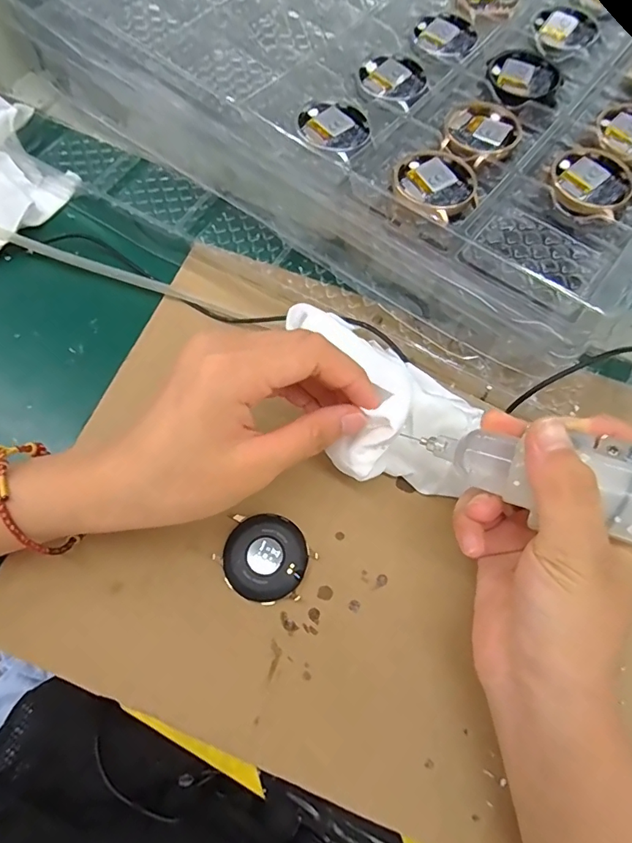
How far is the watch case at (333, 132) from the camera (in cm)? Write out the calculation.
Endpoints: (298, 129), (369, 129)
Physical span ~ 4.1 cm
Span in the image = 369 - 298 = 71 px
Focal length ~ 480 px
Distance from the camera = focal length * physical span / span in the image = 480 * 4.1 / 71 = 27.7 cm
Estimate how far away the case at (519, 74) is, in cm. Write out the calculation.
Endpoints: (486, 78), (561, 78)
Physical span ~ 4.7 cm
Span in the image = 561 - 486 = 75 px
Distance from the camera = focal length * physical span / span in the image = 480 * 4.7 / 75 = 30.1 cm
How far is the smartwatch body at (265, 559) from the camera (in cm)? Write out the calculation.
Endpoints: (265, 513), (265, 604)
Physical span ~ 4.7 cm
Span in the image = 604 - 513 = 91 px
Distance from the camera = focal length * physical span / span in the image = 480 * 4.7 / 91 = 24.8 cm
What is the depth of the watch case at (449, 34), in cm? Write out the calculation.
Endpoints: (412, 37), (477, 37)
Physical span ~ 4.2 cm
Span in the image = 477 - 412 = 65 px
Distance from the camera = focal length * physical span / span in the image = 480 * 4.2 / 65 = 31.0 cm
